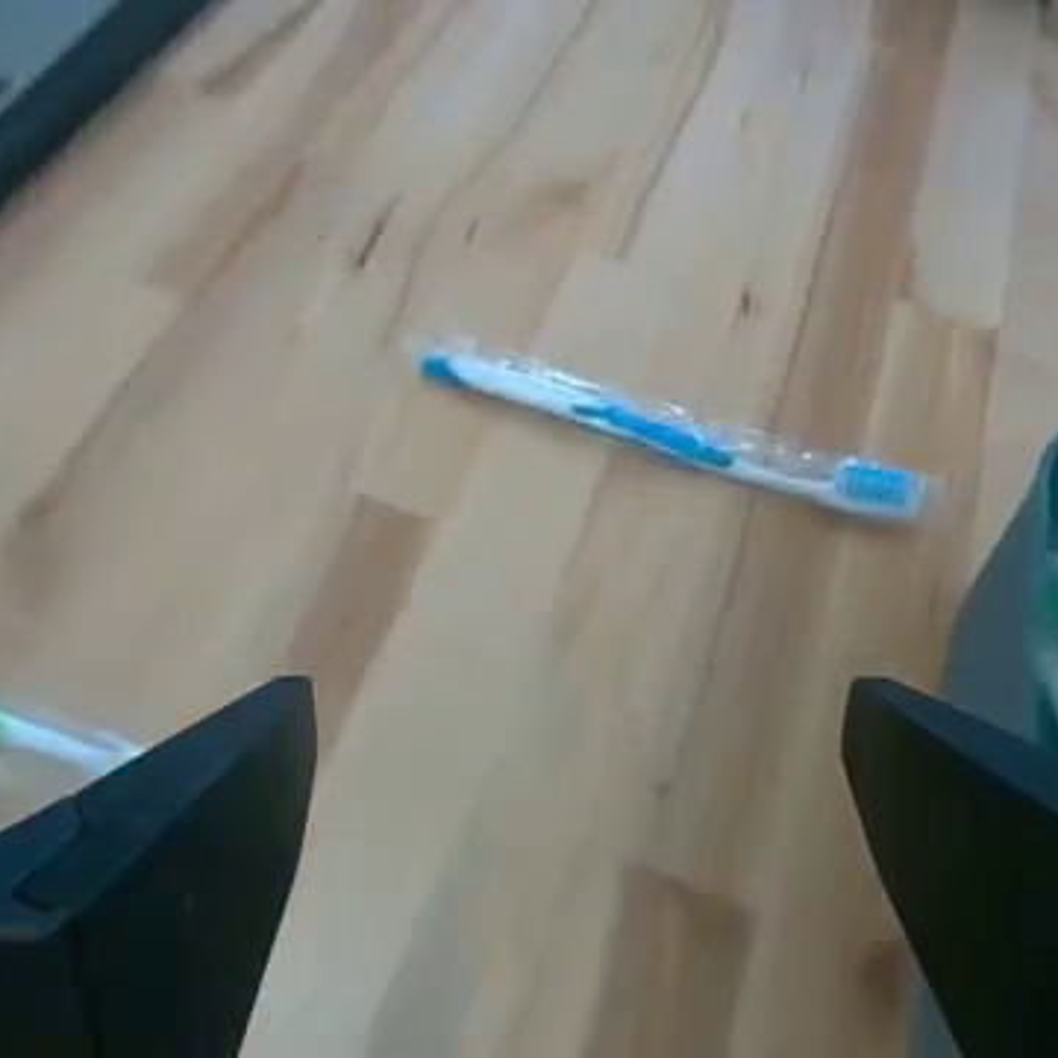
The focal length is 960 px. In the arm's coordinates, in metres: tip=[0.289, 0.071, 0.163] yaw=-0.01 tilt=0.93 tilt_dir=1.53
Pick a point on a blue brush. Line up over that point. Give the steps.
Blue brush: pixel (683, 436)
Spot straight below the gripper: (529, 969)
Error right in the image: about 0.058 m
Error up in the image: about 0.179 m
Image right, in the arm's axes = (cos(yaw), sin(yaw)) = (cos(-0.01), sin(-0.01)) = (1.000, -0.010)
Image up, in the arm's axes = (-sin(yaw), cos(yaw)) = (0.010, 1.000)
Move = error right * image right + error up * image up = 0.058 * (1.000, -0.010) + 0.179 * (0.010, 1.000) = (0.060, 0.178) m
Target = tip + move = (0.289, 0.071) + (0.060, 0.178) = (0.349, 0.249) m
Length of the move = sqrt(0.060^2 + 0.178^2) = 0.188 m
Lined up before the move (within 0.02 m)? 0.188 >= 0.02, so no
